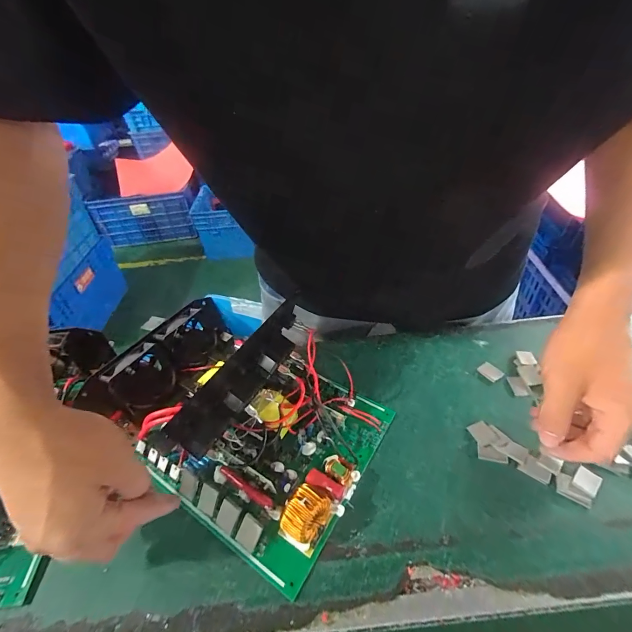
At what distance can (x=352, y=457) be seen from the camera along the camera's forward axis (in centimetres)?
32.4

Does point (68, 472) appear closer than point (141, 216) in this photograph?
Yes

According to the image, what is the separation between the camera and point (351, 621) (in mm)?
243

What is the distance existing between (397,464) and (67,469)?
0.262 metres

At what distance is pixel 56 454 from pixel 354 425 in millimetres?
248

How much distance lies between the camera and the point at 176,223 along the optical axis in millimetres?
2265

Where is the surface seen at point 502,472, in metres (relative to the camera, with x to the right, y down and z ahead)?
(0.170, 0.143, 0.313)

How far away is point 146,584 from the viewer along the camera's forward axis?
270 mm

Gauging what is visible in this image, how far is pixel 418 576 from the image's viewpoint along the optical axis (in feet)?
0.859

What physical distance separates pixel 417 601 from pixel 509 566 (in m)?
0.074

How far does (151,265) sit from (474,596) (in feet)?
7.469

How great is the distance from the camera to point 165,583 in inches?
10.57

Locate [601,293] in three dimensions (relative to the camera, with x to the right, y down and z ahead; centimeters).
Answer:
(22.6, -1.7, 27.1)

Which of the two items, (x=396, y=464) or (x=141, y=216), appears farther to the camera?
(x=141, y=216)

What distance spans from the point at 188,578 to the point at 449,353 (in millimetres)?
344

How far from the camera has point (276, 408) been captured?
0.331 meters

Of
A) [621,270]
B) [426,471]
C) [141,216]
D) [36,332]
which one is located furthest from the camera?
[141,216]

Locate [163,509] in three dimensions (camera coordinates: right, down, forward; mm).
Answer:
(-123, 156, 276)

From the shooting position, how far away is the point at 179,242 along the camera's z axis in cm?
229.2

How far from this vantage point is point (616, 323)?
10.40 inches

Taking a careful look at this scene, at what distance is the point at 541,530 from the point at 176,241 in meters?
2.398

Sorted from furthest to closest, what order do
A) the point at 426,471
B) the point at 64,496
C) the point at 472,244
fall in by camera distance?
1. the point at 472,244
2. the point at 426,471
3. the point at 64,496

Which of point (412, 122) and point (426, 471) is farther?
point (412, 122)
